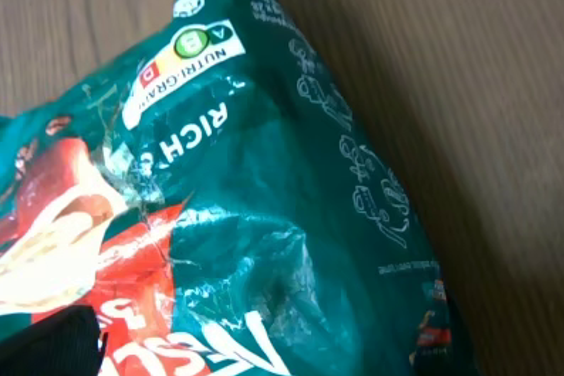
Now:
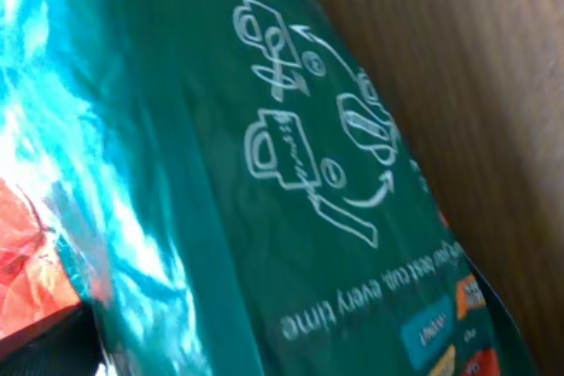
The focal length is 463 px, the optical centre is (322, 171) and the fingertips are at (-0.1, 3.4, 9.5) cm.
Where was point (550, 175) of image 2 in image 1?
[490, 207]
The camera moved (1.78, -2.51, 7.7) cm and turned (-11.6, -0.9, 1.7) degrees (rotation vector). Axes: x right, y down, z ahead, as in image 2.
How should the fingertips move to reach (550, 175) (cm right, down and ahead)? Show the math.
Match in image 1: (490, 207)
Lens distortion: small
Without the rotation = (490, 207) rotated by (11.6, 0.9, -1.7) degrees = (499, 108)
Shift in y = 108 - 175 = -67 px
Pixels from centre = 108 - 171 = -63 px
Depth = (focal length * move down - pixels from centre * move ahead) / shift = (463 * (-2.51) - (-63) * 7.7) / (-67) = (-1162.13 - (-485.1)) / (-67) = -677.03 / (-67) = 10.1 cm
Right of the camera = (x - centre x) * depth / focal length = (550 - 322) * 10.1 / 463 = 5.0 cm
Down from the camera = (y - centre y) * depth / focal length = (175 - 171) * 10.1 / 463 = 0.1 cm
Offset = (right, down, depth) - fingertips = (5.0, 0.1, 10.1) - (-0.1, 3.4, 9.5) = (5.1, -3.3, 0.6) cm
Between the fingers? no
